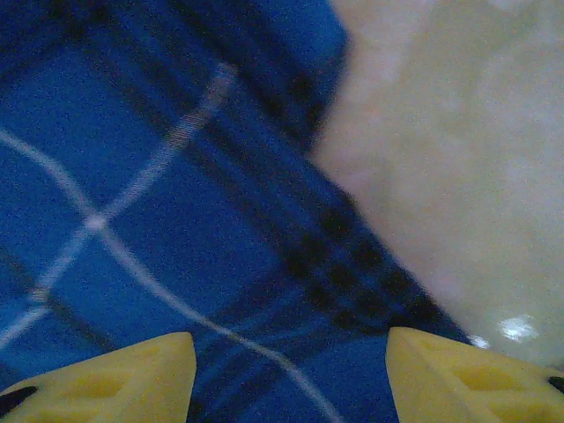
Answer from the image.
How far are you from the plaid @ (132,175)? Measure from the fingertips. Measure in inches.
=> 2.7 inches from the fingertips.
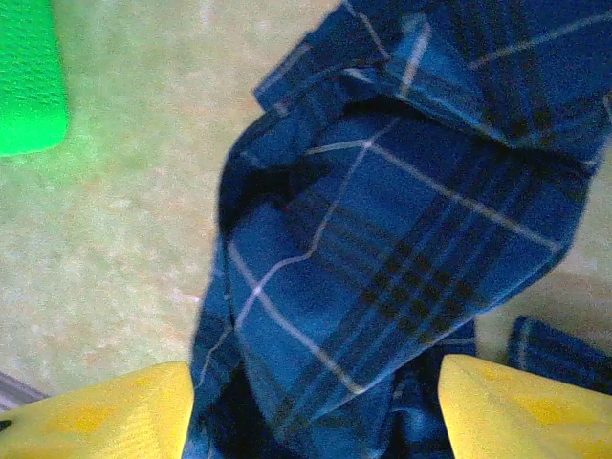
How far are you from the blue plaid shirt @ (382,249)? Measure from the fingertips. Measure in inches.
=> 3.9 inches from the fingertips.
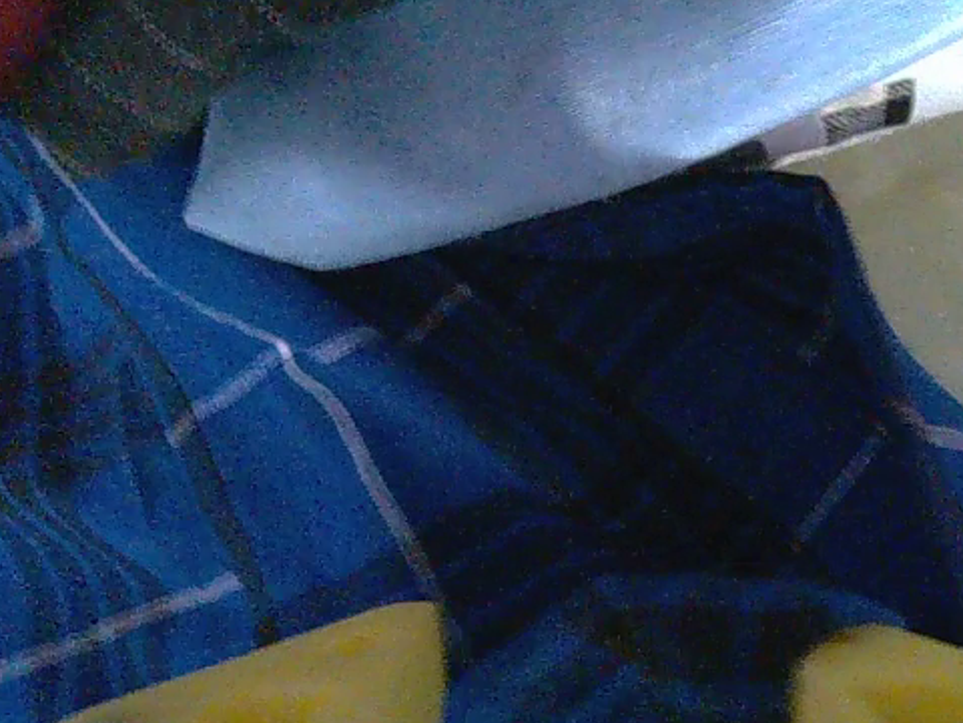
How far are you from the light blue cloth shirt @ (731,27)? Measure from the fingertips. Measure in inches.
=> 2.9 inches from the fingertips.
